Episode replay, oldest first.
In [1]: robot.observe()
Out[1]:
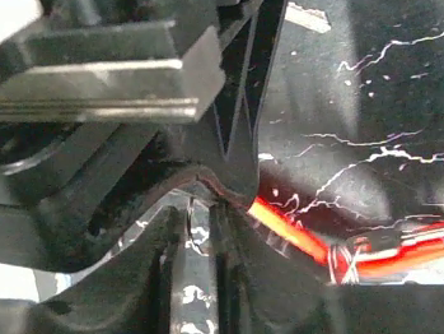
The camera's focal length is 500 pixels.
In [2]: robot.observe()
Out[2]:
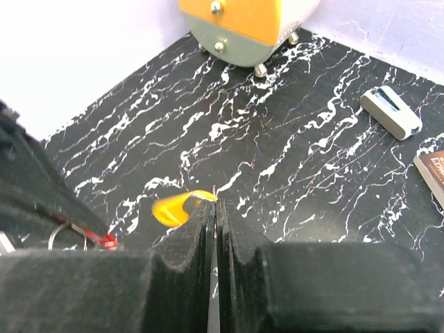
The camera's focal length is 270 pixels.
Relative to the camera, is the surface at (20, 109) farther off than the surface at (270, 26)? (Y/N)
Y.
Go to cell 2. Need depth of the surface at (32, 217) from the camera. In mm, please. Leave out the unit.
140
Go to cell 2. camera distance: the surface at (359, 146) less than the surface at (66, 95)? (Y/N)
Y.
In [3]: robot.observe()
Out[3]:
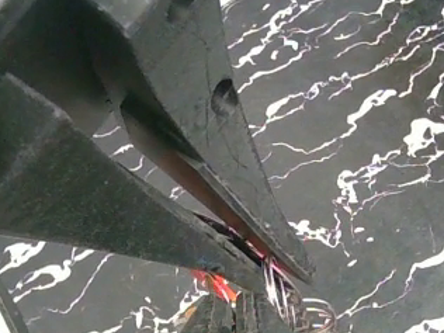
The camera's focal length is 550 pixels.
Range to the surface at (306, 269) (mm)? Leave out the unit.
168
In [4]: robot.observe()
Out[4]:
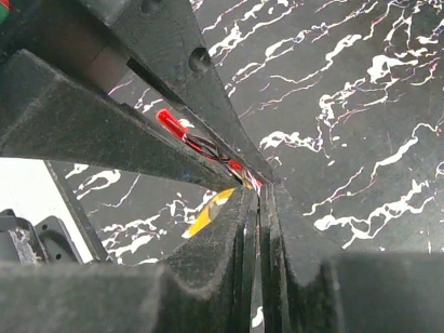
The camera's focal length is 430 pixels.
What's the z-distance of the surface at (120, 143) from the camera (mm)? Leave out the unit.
123
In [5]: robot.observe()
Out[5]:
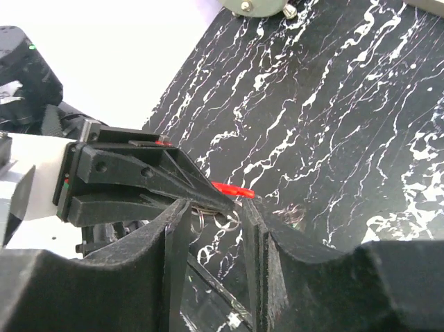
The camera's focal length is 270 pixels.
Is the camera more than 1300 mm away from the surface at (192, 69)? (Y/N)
N.
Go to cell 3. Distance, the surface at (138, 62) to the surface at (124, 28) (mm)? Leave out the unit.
8
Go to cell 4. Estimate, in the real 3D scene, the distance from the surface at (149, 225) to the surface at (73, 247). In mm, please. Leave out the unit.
81
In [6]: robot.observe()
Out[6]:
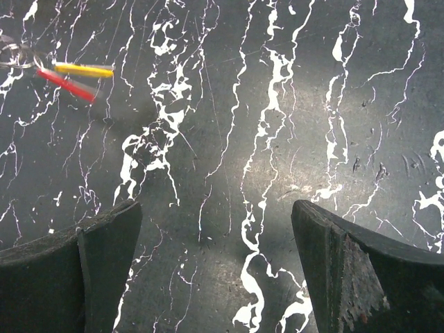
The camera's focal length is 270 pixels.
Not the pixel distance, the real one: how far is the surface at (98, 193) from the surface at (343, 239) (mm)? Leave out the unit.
254
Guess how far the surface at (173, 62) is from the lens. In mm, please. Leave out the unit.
291
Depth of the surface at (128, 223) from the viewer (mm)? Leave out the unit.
122
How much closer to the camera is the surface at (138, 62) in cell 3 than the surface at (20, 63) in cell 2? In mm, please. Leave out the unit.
382
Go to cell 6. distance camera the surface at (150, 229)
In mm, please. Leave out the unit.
264
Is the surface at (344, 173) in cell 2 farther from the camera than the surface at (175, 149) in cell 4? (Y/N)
Y.
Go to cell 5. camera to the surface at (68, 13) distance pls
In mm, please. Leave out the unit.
536
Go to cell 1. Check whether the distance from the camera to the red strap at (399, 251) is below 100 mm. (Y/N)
N.
